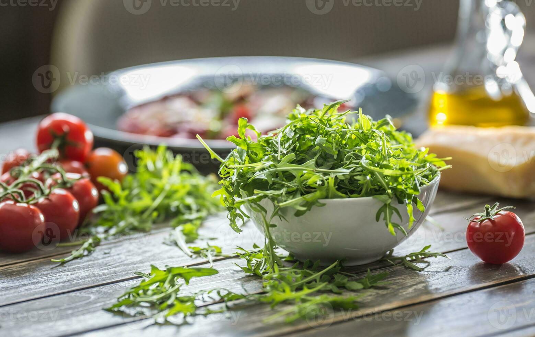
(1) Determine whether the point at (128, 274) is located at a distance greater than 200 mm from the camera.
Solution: Yes.
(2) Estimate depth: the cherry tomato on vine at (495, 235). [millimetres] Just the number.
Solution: 497
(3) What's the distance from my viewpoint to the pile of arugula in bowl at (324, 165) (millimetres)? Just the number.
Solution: 484
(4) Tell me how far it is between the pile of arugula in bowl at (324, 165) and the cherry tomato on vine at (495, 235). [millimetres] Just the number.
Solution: 112
